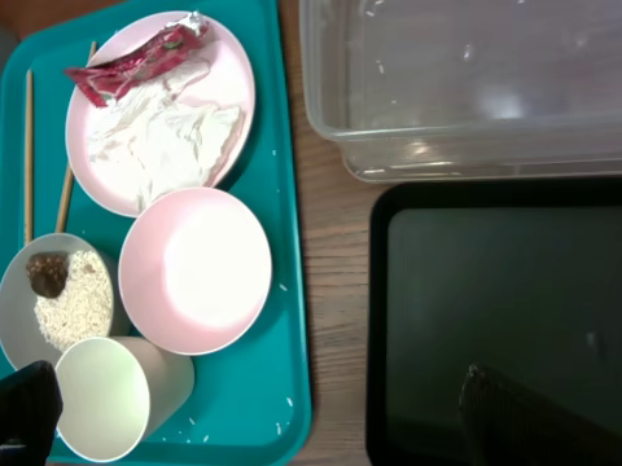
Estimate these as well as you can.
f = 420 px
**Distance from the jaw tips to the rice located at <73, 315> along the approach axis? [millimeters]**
228 mm.

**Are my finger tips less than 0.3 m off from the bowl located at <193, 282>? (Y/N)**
Y.

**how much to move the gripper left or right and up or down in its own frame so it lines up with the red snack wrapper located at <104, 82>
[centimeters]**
13.9 cm to the left, 3.7 cm up.

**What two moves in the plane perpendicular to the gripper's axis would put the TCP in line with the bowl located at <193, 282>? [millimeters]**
53 mm to the left, 106 mm down.

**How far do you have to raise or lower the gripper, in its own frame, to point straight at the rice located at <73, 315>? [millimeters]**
146 mm down.

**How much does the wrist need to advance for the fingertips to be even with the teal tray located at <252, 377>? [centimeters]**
17.4 cm.

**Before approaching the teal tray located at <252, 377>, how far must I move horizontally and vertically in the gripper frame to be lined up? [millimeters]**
6 mm to the left, 164 mm down.

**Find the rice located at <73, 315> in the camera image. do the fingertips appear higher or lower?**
Lower.

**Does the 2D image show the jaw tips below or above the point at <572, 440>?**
Above.

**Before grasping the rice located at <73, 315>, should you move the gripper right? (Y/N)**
N.

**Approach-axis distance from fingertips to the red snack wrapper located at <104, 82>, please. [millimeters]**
322 mm.

